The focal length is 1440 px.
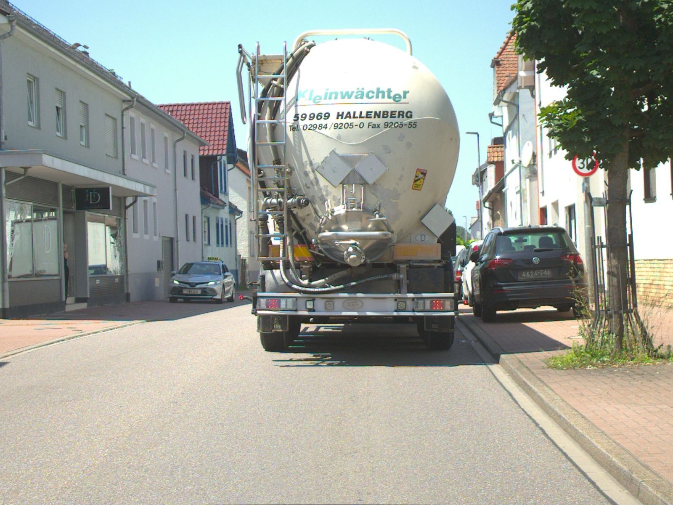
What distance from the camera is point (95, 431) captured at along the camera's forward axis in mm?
11132

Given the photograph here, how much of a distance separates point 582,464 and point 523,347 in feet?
30.7

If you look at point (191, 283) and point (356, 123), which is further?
point (191, 283)

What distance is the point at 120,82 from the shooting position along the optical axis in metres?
42.8

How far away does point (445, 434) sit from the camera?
35.7 feet

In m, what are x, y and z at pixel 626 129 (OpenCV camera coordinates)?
(2.93, -1.23, 14.64)

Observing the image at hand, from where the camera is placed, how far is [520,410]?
477 inches

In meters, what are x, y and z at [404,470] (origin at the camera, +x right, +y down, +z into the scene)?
(0.43, 1.36, 9.09)

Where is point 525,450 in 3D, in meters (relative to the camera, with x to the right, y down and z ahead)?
(1.30, 1.35, 9.95)

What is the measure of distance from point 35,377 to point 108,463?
7.58 meters

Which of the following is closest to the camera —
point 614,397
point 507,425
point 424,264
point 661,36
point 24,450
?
point 24,450

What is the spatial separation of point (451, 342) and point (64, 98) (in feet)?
69.5

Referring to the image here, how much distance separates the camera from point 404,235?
1628 centimetres

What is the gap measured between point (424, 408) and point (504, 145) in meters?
62.4

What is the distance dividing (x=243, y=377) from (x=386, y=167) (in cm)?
283

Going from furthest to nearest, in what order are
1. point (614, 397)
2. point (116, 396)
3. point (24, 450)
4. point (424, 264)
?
point (424, 264)
point (116, 396)
point (614, 397)
point (24, 450)

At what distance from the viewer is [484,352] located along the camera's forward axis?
18646 mm

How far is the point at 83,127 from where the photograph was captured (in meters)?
39.2

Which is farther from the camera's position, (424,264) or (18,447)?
(424,264)

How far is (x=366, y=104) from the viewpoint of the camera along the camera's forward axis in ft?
52.8

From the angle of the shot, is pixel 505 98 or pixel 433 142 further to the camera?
pixel 505 98

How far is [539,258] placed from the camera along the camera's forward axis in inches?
950

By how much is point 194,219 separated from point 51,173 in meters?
25.0
